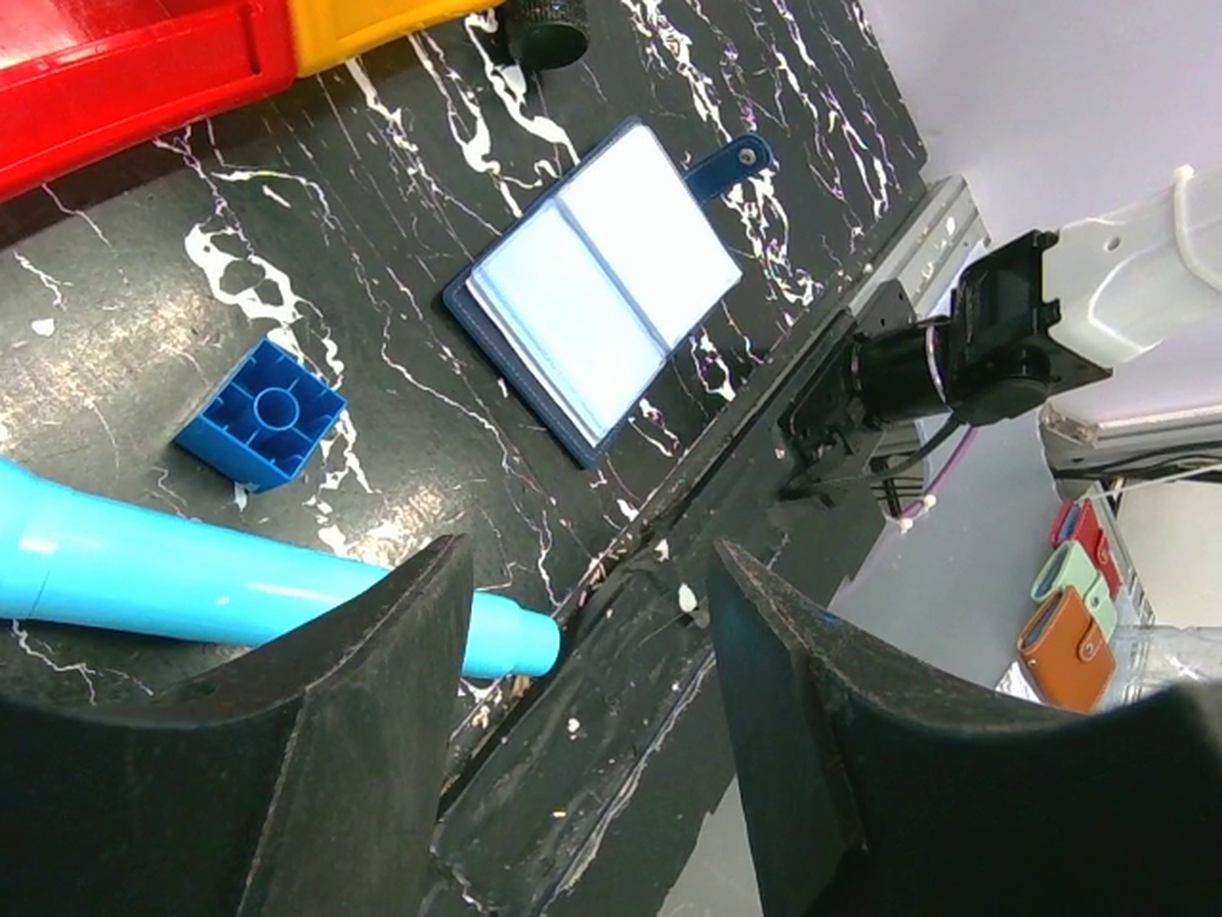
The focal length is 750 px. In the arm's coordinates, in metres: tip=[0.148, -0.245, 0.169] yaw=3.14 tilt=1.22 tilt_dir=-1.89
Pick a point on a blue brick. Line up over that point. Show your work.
Blue brick: pixel (264, 421)
Going straight down, the gripper lands at: (308, 590)
Error right in the picture ≈ -0.031 m
Error up in the picture ≈ 0.049 m
Picture right, in the arm's axes = (cos(yaw), sin(yaw)) = (cos(3.14), sin(3.14)) = (-1.000, 0.002)
Picture up, in the arm's axes = (-sin(yaw), cos(yaw)) = (-0.002, -1.000)
Move = error right × picture right + error up × picture up = -0.031 × (-1.000, 0.002) + 0.049 × (-0.002, -1.000) = (0.031, -0.049) m
Goal = tip + move = (0.148, -0.245) + (0.031, -0.049) = (0.179, -0.294) m
Distance to move = √(0.031² + (-0.049)²) = 0.058 m
Lined up already (within 0.02 m)? 0.058 ≥ 0.02, so no
